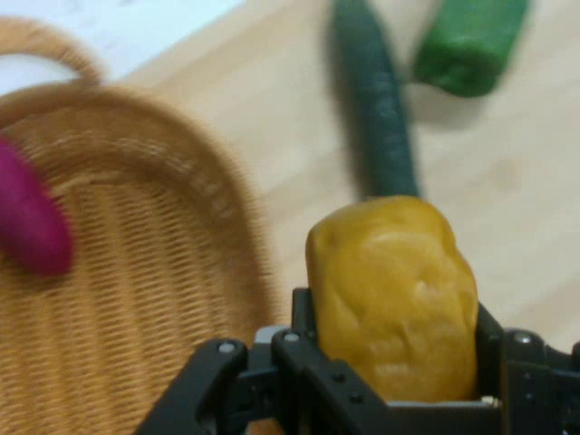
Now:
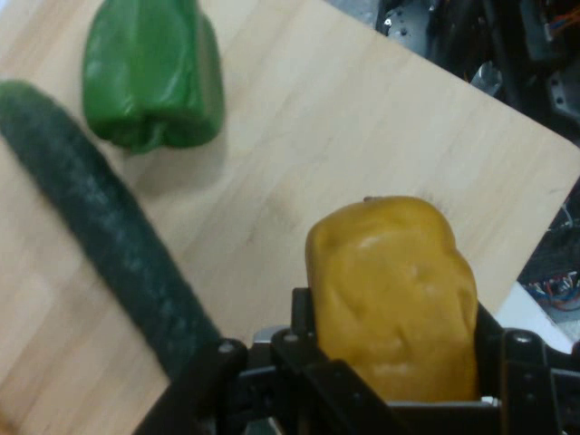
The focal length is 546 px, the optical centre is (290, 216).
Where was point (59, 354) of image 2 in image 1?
[296, 205]
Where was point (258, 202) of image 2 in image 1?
[493, 159]
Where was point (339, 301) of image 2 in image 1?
moved
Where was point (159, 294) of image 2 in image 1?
[407, 190]
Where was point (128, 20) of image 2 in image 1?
out of view
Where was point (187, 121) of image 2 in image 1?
[484, 73]
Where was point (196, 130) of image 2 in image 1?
[479, 83]
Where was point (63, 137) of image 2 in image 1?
[376, 48]
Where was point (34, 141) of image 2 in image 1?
[353, 42]
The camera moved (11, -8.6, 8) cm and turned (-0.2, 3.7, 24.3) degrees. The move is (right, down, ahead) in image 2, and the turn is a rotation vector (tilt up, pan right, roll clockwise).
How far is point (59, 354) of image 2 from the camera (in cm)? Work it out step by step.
Match in image 1: (296, 205)
Lens distortion: small
Corrected for the turn = (296, 205) rotated by (0.2, -3.7, -24.3) degrees = (256, 209)
Disparity in x = 256 - 59 = 197 px
Pixels from centre = 256 - 290 = -34 px
Depth = (focal length · move right - pixels from centre · move ahead) / disparity = (546 · 11 - (-34) · 8) / 197 = (6006 - (-272)) / 197 = 6278 / 197 = 31.9 cm
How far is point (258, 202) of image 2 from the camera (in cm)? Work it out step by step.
Match in image 1: (493, 159)
Lens distortion: small
Corrected for the turn = (493, 159) rotated by (0.2, -3.7, -24.3) degrees = (414, 89)
Disparity in x = 414 - 258 = 156 px
Pixels from centre = 414 - 290 = 124 px
Depth = (focal length · move right - pixels from centre · move ahead) / disparity = (546 · 11 - 124 · 8) / 156 = (6006 - 992) / 156 = 5014 / 156 = 32.1 cm
